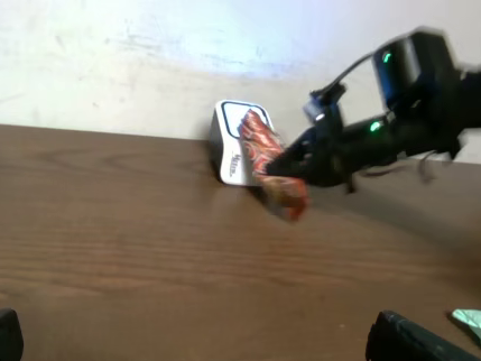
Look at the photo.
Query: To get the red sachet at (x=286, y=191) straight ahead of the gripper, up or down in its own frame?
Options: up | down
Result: down
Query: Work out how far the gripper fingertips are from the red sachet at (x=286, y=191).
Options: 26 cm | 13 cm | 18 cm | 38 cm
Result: 38 cm
